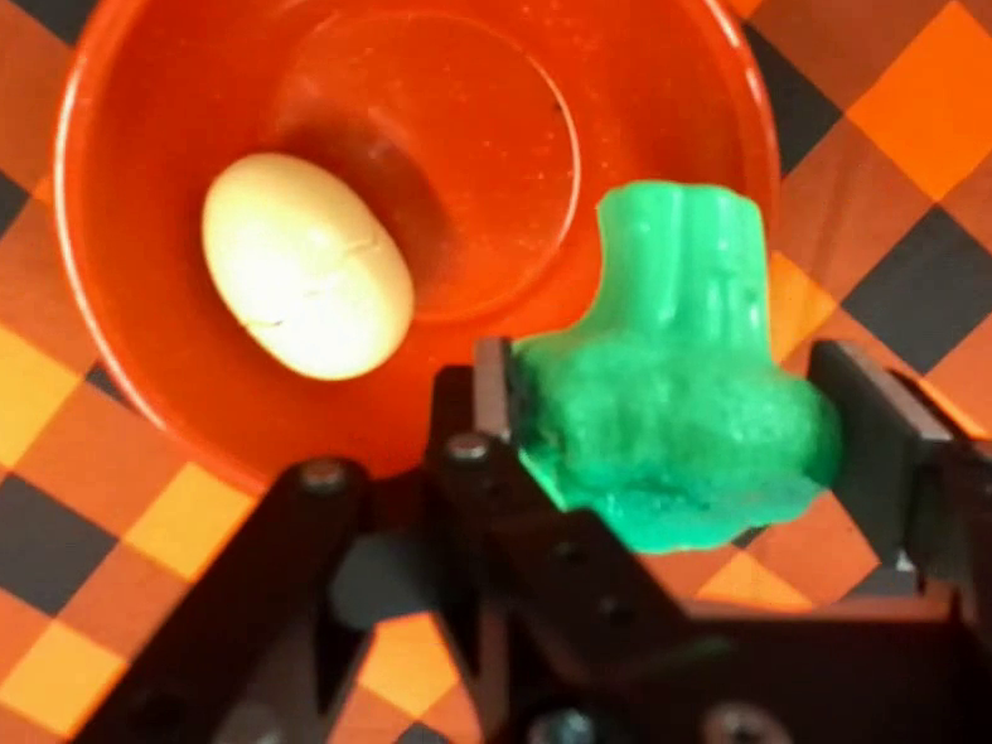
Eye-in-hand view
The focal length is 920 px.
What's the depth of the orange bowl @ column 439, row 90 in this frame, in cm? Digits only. 25.3
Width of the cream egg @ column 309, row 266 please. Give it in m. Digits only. 0.044
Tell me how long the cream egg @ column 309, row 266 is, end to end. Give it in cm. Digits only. 6.4
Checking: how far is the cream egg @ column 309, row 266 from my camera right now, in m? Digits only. 0.228
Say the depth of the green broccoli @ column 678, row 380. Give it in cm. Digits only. 13.6
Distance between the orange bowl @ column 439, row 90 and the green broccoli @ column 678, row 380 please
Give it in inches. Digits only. 5.6
